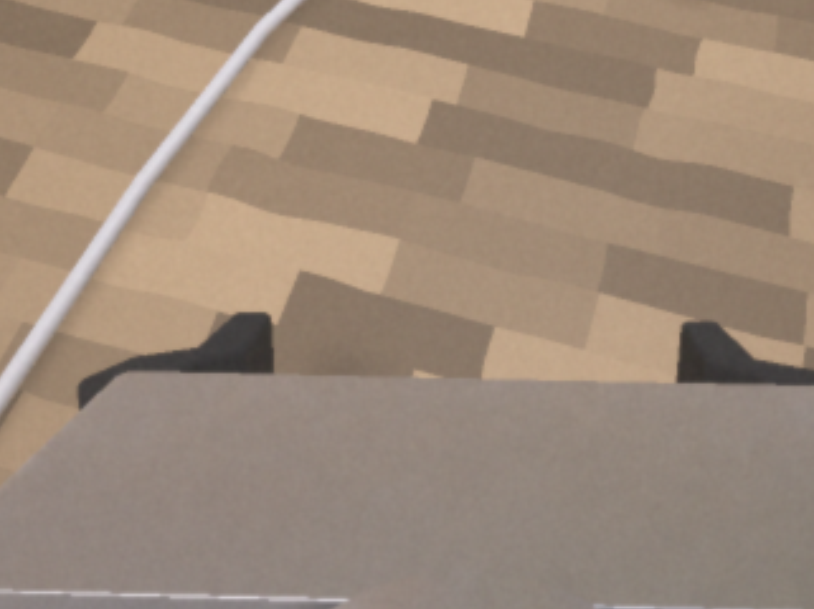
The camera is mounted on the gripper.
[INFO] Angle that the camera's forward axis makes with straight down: 25°
